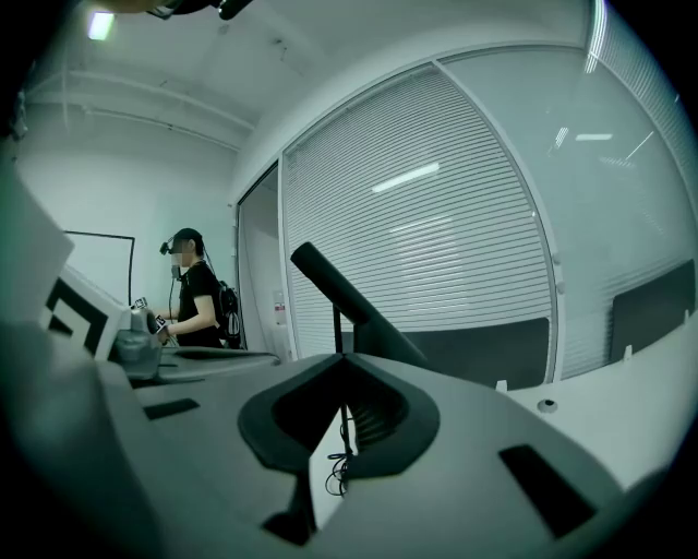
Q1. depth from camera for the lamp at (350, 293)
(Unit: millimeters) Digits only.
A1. 248

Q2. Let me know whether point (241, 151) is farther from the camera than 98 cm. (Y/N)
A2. Y.

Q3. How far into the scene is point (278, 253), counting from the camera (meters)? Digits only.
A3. 2.186

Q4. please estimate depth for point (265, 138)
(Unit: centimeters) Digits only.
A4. 126.3

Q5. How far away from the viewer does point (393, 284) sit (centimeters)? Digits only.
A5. 62.1

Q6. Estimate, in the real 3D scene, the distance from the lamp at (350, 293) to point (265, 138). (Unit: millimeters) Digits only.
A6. 1946

